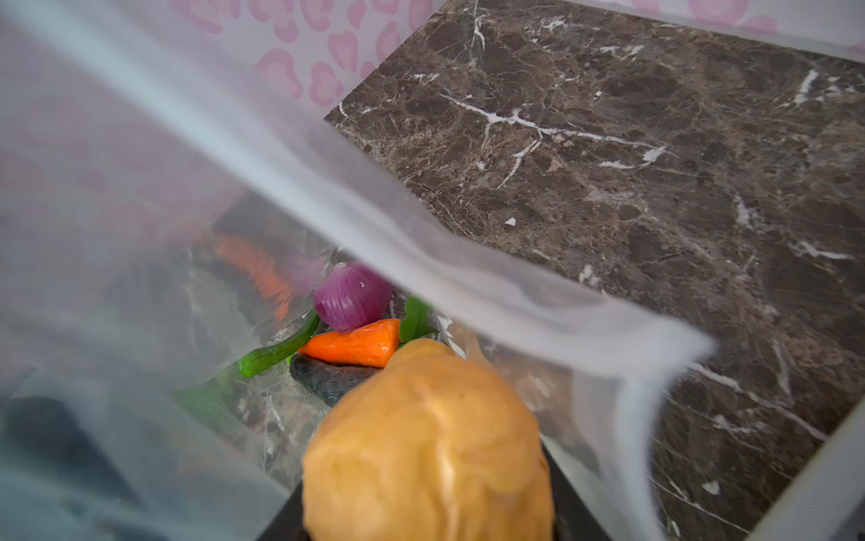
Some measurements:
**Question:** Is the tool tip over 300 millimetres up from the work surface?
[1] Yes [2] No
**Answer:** [2] No

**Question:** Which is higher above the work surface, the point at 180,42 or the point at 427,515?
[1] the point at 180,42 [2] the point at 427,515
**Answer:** [2] the point at 427,515

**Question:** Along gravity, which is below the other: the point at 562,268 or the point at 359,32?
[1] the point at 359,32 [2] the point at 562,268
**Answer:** [2] the point at 562,268

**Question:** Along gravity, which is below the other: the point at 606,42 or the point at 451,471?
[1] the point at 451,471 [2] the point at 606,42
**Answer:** [2] the point at 606,42

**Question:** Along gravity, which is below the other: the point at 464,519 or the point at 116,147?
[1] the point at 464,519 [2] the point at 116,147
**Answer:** [2] the point at 116,147

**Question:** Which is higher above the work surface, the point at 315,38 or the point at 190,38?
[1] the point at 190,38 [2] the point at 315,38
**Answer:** [1] the point at 190,38

